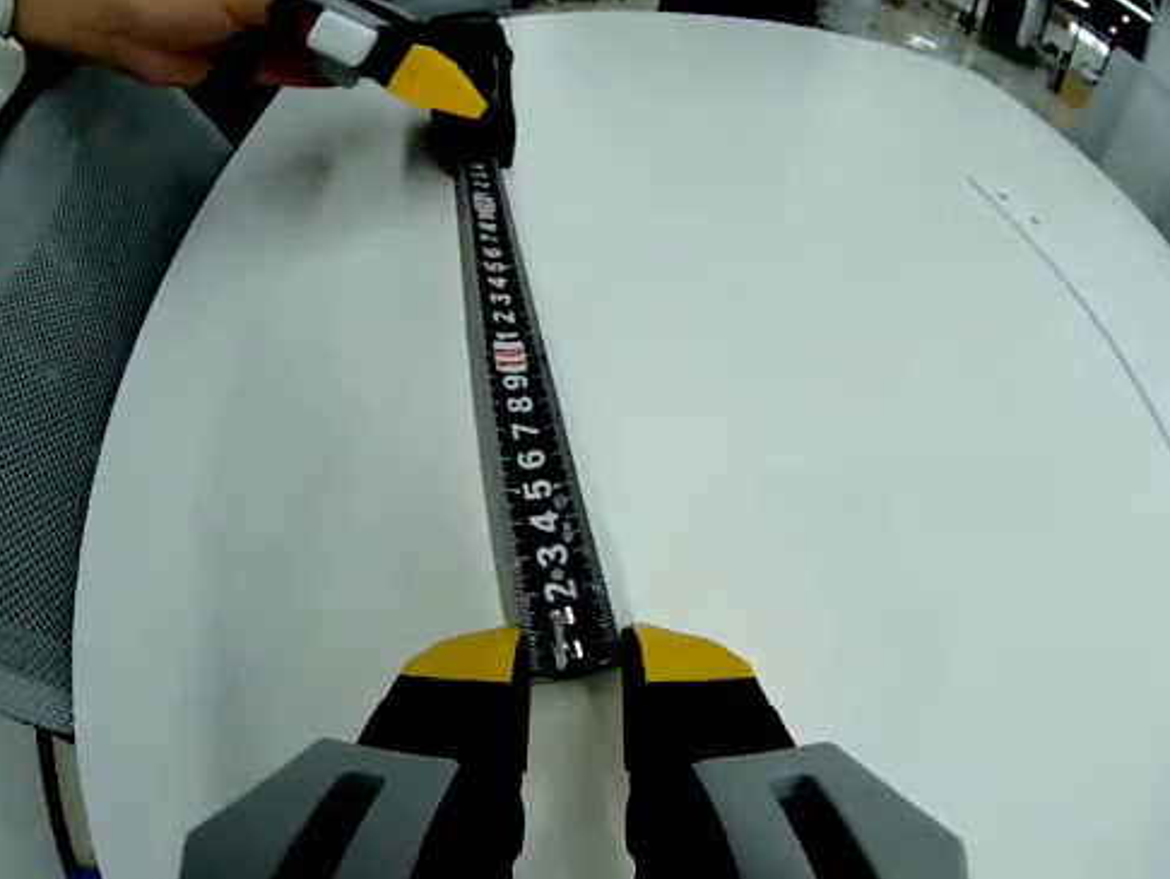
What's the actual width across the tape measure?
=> About 1.0 inches
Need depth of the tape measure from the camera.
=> About 5.5 inches
